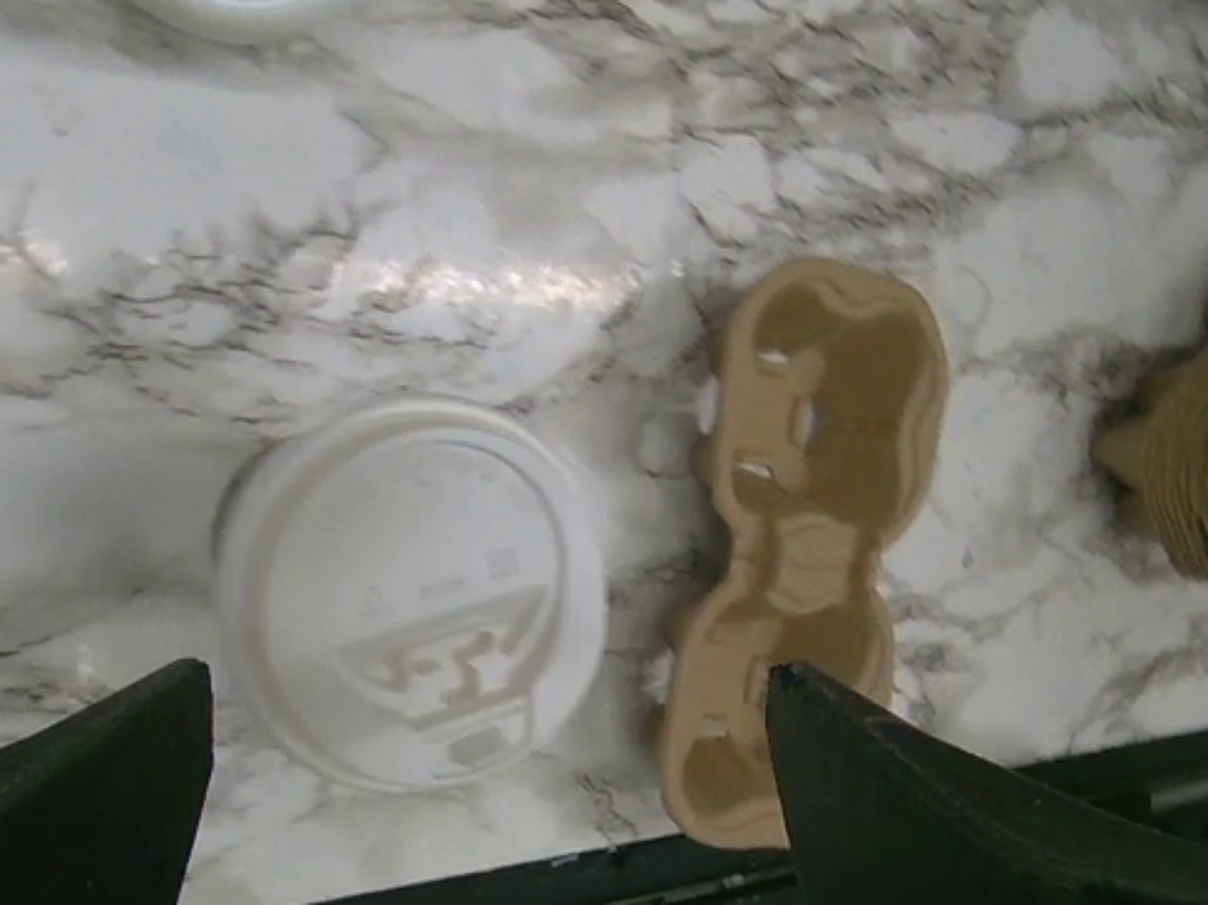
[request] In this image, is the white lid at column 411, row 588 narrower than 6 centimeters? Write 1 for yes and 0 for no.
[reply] 0
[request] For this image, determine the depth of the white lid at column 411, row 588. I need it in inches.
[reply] 8.1 inches.
